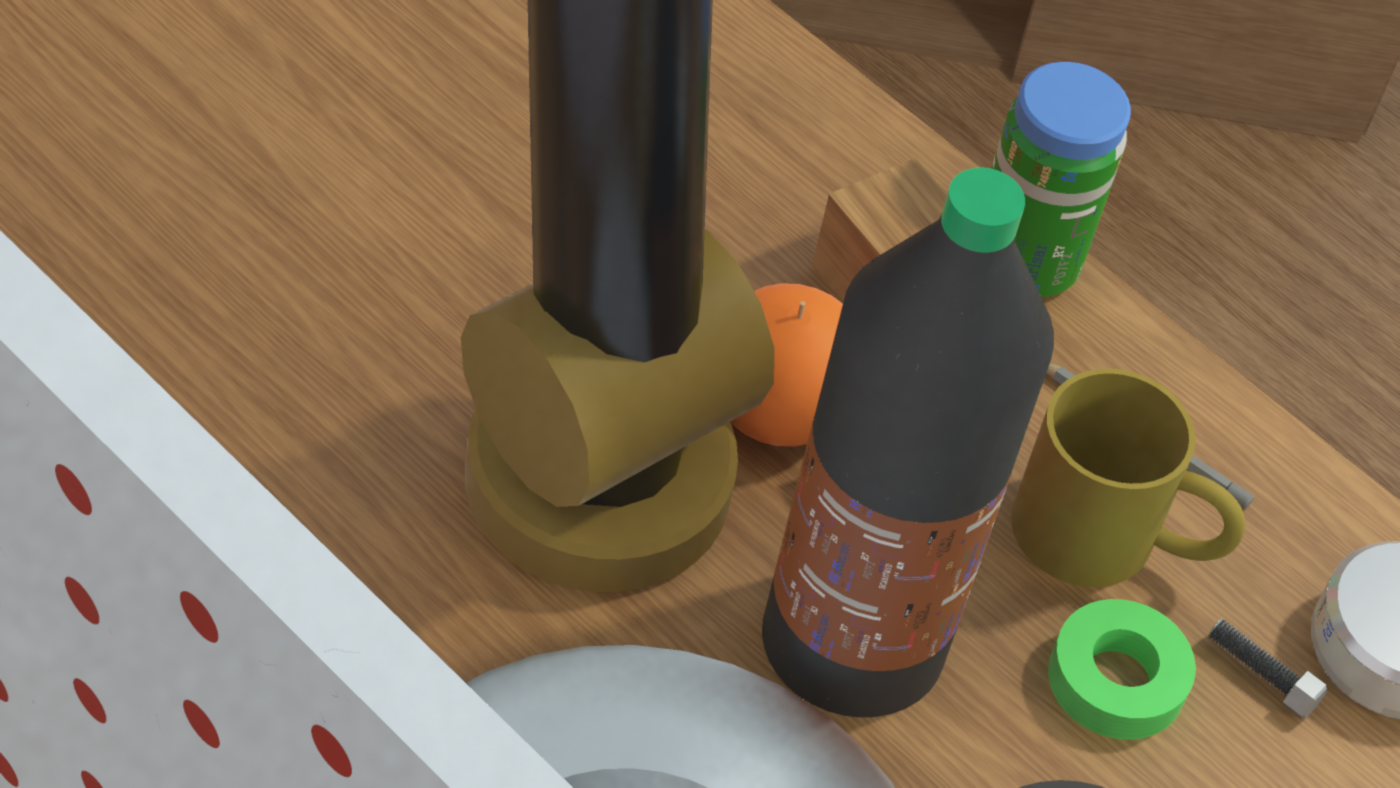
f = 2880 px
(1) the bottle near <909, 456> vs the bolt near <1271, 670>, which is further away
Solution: The bolt.
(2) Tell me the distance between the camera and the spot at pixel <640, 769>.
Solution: 4.2 ft.
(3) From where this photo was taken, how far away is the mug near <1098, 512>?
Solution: 4.4 ft.
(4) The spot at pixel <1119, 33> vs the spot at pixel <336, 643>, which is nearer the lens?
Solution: The spot at pixel <336, 643>.
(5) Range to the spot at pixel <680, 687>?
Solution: 4.3 ft.
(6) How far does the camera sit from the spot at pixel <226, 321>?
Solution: 4.7 ft.
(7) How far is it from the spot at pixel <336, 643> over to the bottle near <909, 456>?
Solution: 1.9 ft.
